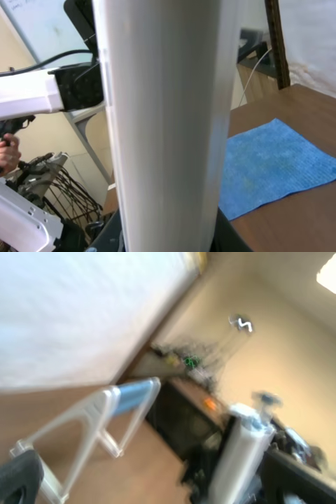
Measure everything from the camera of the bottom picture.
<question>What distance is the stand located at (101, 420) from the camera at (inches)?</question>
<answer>Roughly 17.6 inches.</answer>
